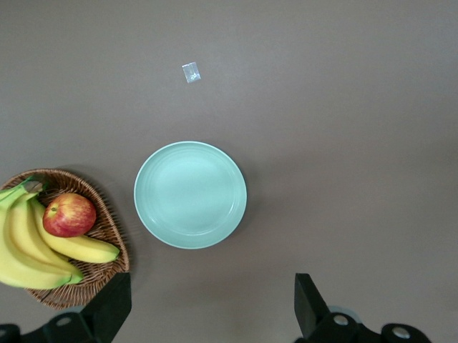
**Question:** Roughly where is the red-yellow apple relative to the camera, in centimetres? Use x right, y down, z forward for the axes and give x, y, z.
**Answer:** -25.6, 6.5, 43.7

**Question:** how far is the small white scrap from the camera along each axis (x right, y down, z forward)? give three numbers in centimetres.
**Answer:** -6.9, -17.4, 47.2

